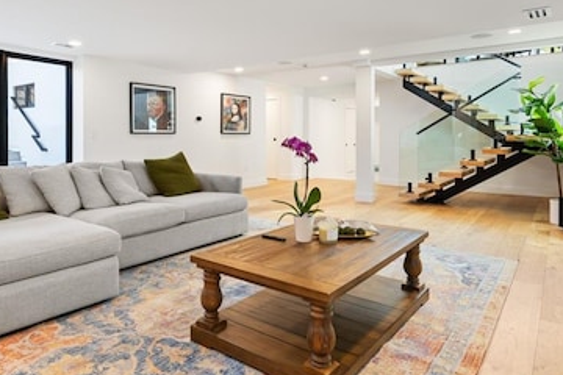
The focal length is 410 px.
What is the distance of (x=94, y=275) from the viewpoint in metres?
2.60

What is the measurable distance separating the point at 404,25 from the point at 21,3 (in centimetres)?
368

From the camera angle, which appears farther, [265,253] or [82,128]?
[82,128]

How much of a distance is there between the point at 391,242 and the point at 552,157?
13.2 ft

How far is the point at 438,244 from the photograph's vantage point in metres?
4.34

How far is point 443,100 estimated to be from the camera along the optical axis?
7389 mm

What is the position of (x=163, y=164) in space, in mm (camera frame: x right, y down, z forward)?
(-1288, -254, 4365)

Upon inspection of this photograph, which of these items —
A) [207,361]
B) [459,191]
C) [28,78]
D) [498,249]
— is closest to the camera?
[207,361]

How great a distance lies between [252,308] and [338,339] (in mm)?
570

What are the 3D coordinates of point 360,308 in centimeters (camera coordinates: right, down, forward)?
(45, 71, 258)

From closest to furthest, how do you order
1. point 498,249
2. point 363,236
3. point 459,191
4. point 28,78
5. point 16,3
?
point 363,236 → point 16,3 → point 498,249 → point 28,78 → point 459,191

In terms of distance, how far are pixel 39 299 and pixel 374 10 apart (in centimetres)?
351

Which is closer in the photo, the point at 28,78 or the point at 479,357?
the point at 479,357

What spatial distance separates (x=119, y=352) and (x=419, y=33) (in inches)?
170

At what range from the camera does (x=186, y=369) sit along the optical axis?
1995mm

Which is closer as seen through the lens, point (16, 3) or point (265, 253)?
point (265, 253)

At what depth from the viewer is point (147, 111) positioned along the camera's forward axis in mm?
6522

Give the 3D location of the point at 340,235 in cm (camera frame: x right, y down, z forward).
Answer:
(35, 28, 263)

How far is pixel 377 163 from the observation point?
936 cm

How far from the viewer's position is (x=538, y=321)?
2.68 metres

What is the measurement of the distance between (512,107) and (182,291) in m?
6.18

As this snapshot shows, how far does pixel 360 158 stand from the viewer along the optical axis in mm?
6977

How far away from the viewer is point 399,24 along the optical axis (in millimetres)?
4277
